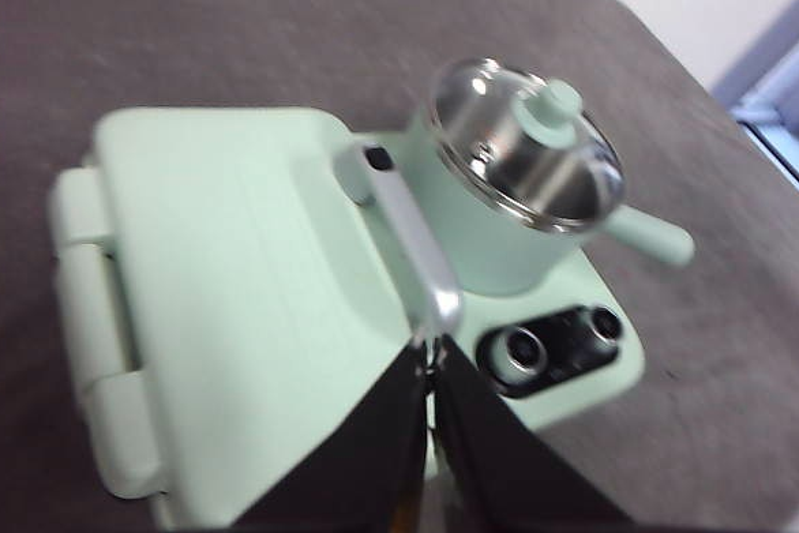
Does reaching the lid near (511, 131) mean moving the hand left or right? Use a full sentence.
To center on the lid near (511, 131), the arm must translate right.
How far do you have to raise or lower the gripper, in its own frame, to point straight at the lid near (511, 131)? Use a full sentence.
For the arm to point straight at the lid near (511, 131), its up/down shift in the tool frame is 27 millimeters down.
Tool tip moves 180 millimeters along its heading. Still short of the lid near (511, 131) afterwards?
yes
